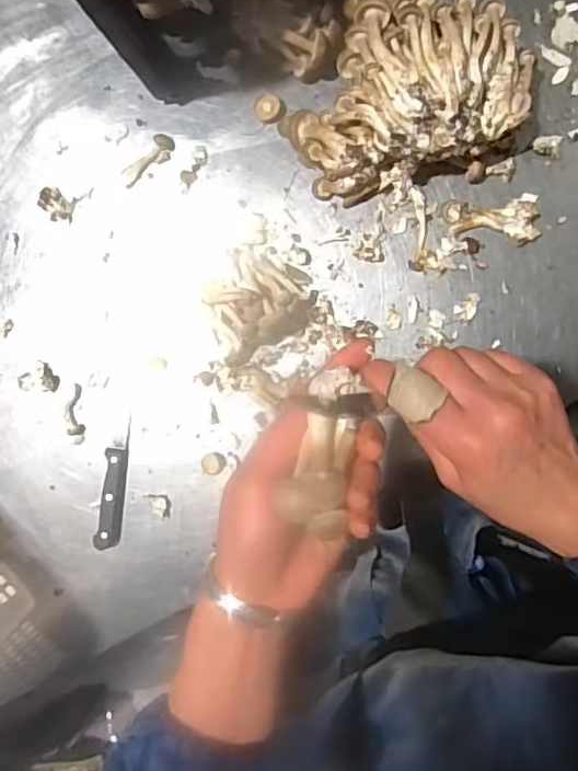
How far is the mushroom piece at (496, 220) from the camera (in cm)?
60.1
